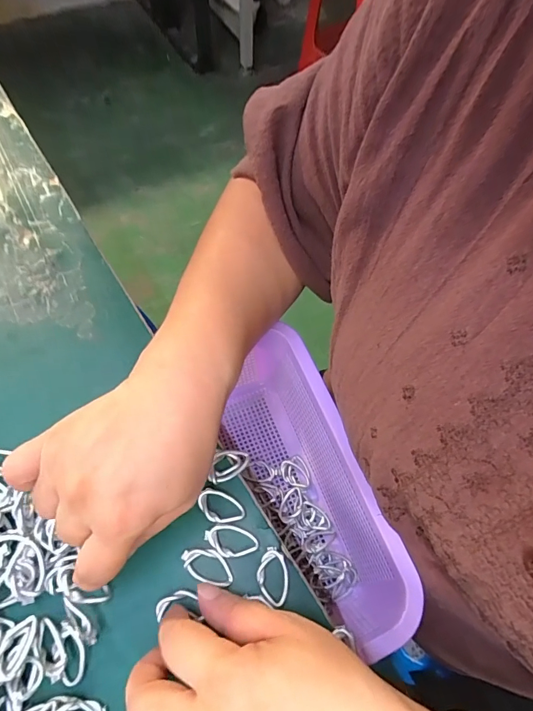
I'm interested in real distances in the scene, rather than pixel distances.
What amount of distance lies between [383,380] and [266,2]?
84.69 inches

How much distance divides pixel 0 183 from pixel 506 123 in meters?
0.40

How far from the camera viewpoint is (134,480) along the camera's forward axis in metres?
0.19

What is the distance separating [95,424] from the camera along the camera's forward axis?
204 mm

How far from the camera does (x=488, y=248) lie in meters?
0.17

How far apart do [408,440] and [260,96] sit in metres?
0.24

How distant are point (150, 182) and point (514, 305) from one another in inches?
60.91

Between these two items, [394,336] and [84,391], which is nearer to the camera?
[394,336]

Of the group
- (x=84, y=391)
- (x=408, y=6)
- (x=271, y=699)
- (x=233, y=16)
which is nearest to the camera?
(x=271, y=699)

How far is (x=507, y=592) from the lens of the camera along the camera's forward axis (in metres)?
0.16

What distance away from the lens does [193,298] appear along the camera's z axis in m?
0.25

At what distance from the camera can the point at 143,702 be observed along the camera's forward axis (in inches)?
6.30

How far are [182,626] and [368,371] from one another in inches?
6.21

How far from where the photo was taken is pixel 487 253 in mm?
165

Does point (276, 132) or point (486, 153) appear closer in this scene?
point (486, 153)

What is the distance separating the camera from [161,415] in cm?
20.3

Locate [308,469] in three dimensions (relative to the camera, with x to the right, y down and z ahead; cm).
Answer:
(3.9, 10.7, 34.9)

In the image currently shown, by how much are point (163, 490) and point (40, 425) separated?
0.465ft

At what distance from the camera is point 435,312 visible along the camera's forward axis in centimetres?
17.7

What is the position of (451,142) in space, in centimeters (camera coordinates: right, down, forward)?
(7.5, -8.3, 17.0)

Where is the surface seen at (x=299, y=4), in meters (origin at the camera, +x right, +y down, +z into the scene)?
(0.148, -1.460, 1.911)

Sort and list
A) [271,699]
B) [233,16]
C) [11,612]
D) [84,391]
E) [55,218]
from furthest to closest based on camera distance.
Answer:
[233,16] → [55,218] → [84,391] → [11,612] → [271,699]

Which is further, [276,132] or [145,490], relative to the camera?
[276,132]
